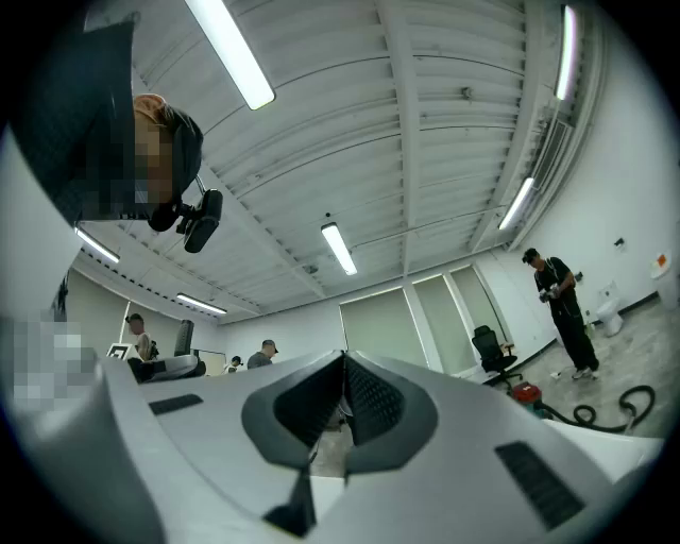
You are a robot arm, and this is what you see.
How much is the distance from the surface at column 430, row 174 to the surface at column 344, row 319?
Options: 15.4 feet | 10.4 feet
10.4 feet
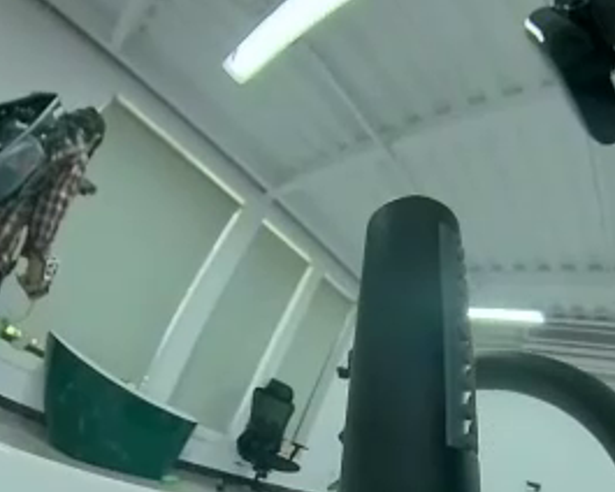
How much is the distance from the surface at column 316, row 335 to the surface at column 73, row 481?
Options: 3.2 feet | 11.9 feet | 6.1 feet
11.9 feet
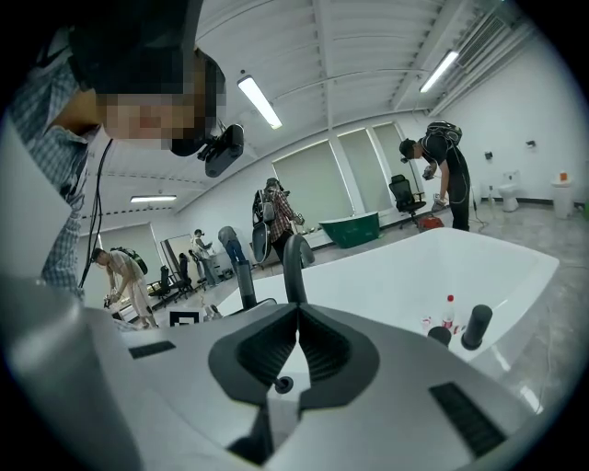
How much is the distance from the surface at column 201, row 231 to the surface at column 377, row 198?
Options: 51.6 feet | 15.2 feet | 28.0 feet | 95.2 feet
15.2 feet
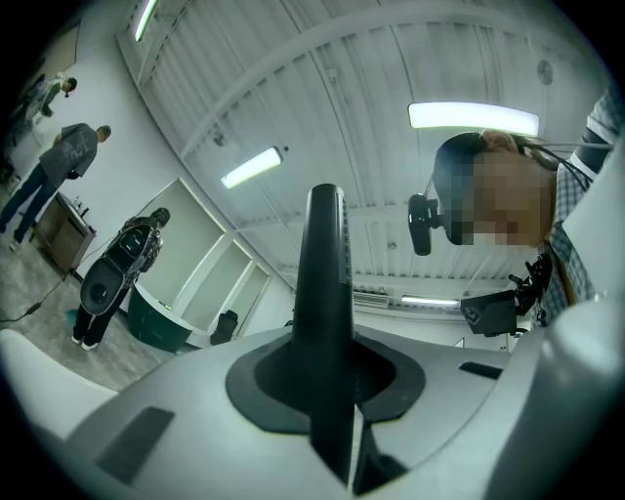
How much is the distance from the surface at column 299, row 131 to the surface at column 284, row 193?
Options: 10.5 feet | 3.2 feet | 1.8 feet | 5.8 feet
3.2 feet
